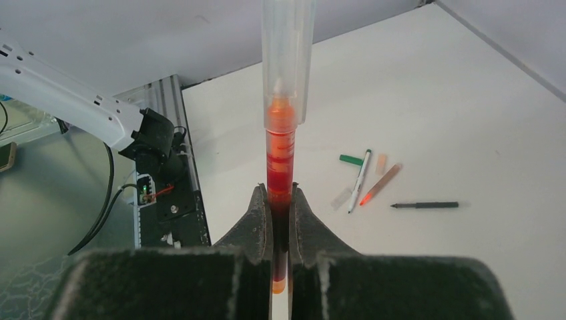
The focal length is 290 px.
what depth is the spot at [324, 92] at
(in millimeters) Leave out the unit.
647
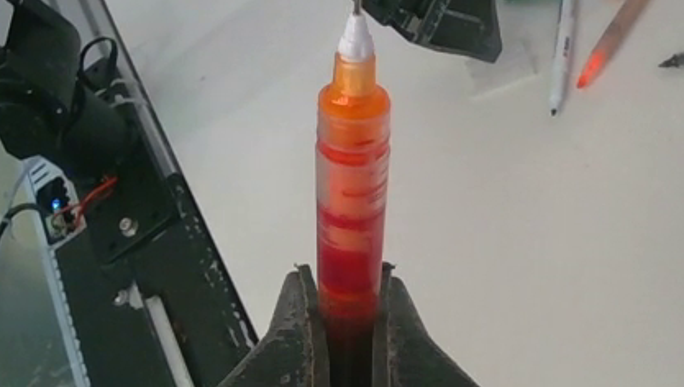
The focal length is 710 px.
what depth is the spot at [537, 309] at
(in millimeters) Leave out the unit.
394
